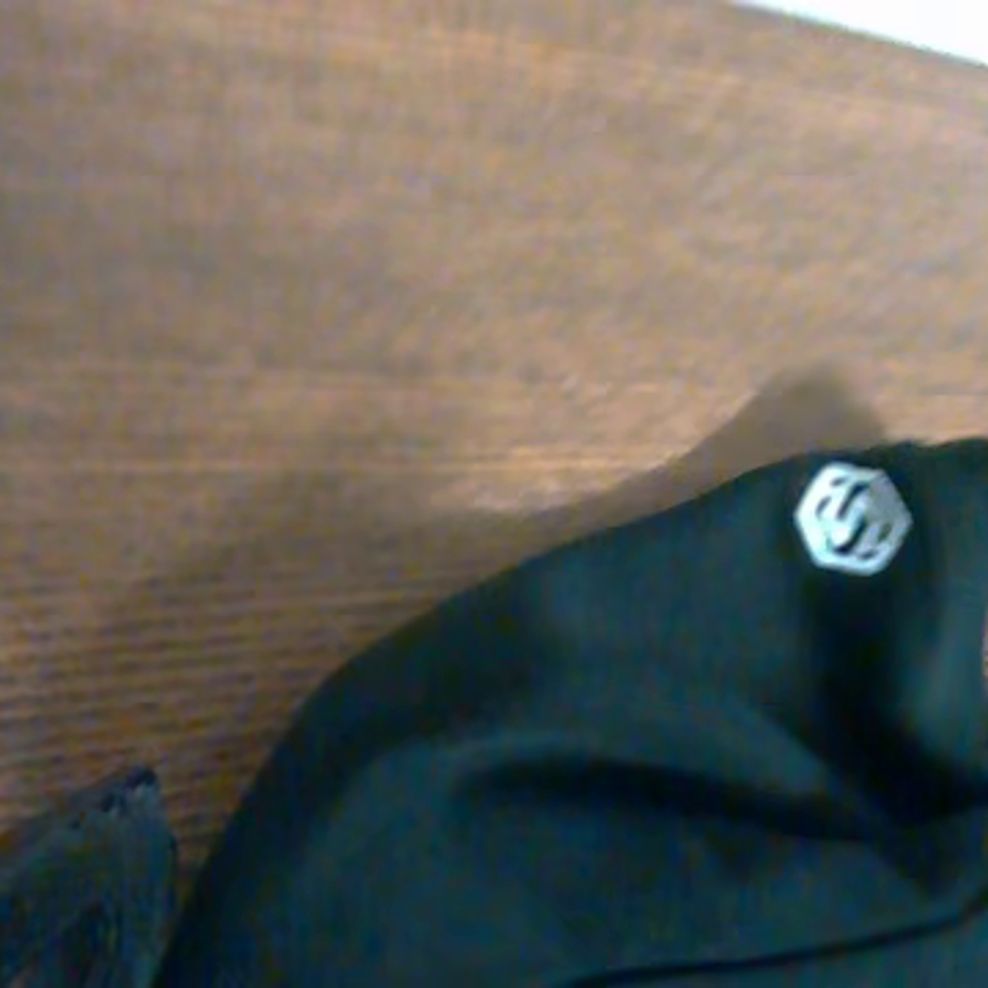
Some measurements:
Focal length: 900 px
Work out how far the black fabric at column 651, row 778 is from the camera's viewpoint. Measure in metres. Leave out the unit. 0.134
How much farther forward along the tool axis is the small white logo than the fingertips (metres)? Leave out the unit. 0.064
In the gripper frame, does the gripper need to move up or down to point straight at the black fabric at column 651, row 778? down
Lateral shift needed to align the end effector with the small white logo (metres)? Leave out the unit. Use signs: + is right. 0.043
